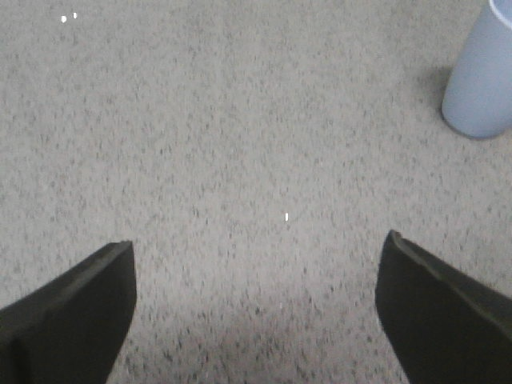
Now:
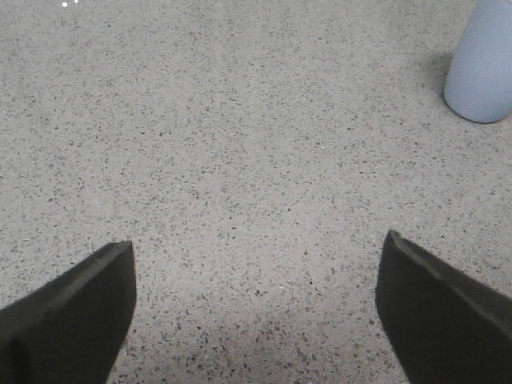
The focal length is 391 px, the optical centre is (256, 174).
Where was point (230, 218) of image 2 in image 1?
[229, 235]
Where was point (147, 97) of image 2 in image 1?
[147, 114]
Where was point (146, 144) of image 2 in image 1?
[146, 162]
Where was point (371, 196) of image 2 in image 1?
[370, 213]
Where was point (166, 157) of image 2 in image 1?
[166, 175]
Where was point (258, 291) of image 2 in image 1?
[258, 311]
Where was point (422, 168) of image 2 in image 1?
[420, 185]
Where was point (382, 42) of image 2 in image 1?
[379, 57]
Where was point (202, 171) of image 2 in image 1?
[202, 189]
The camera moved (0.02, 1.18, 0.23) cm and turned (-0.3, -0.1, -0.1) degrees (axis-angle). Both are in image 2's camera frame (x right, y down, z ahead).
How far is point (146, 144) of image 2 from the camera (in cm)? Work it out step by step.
Match in image 1: (146, 162)
Lens distortion: small
With the camera's turn undone = (146, 162) rotated by (0.3, 0.1, 0.1) degrees = (147, 160)
Parallax in y = 160 − 144 = 16 px
Pixels from centre = 160 − 174 = -14 px
Depth = (focal length × move down − pixels from centre × move ahead) ÷ parallax = (391 × 1.18 − (-14) × 0.23) ÷ 16 = (461.38 − (-3.22)) ÷ 16 = 464.6 ÷ 16 = 29.0 cm
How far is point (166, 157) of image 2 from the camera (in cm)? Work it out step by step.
Match in image 1: (166, 175)
Lens distortion: small
With the camera's turn undone = (166, 175) rotated by (0.3, 0.1, 0.1) degrees = (167, 173)
Parallax in y = 173 − 157 = 16 px
Pixels from centre = 173 − 174 = -1 px
Depth = (focal length × move down − pixels from centre × move ahead) ÷ parallax = (391 × 1.18 − (-1) × 0.23) ÷ 16 = (461.38 − (-0.23)) ÷ 16 = 461.61 ÷ 16 = 28.9 cm
